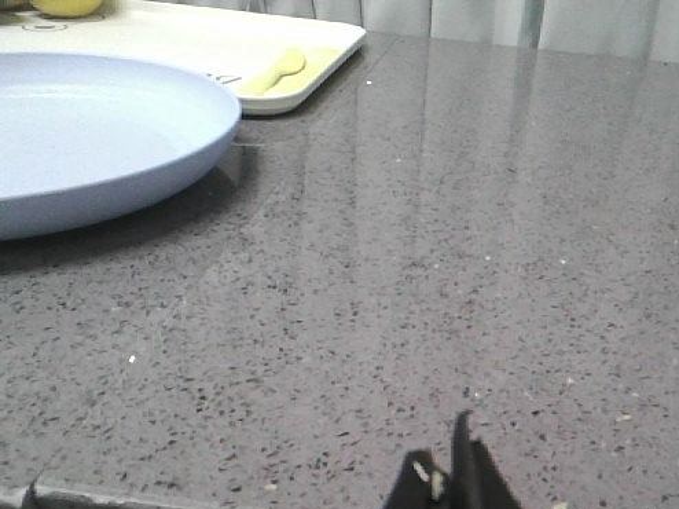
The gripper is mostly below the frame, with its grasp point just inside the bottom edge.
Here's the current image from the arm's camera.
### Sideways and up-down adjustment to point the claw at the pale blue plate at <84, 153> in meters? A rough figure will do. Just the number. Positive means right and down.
-0.19, -0.02

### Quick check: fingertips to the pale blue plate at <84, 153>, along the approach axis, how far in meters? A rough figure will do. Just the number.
0.27

